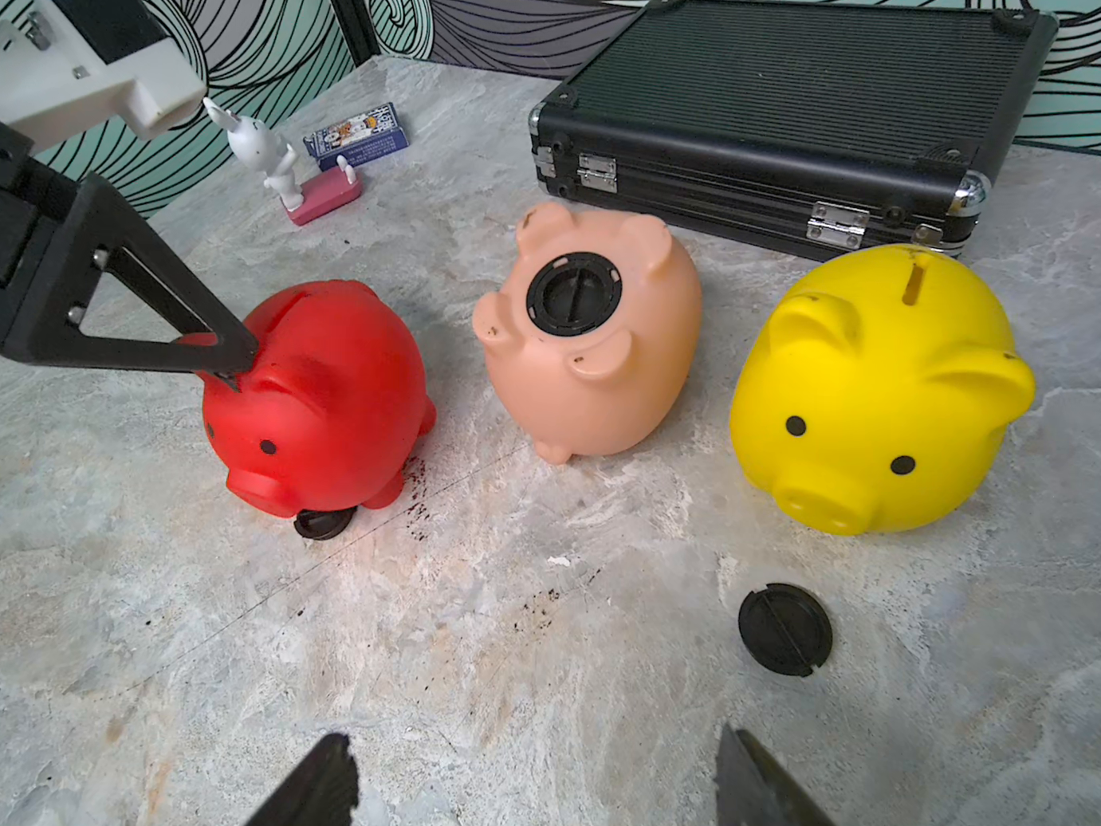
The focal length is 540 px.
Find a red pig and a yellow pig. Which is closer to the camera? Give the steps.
Red pig: at (319, 428), depth ≈ 25.5 cm
Yellow pig: at (887, 385), depth ≈ 19.0 cm
Compare the depths: 19.0 < 25.5
Closer: yellow pig
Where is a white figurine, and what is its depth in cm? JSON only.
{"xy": [249, 135], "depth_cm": 44.8}
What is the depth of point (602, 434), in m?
0.261
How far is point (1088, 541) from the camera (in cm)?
23.9
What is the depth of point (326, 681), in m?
0.267
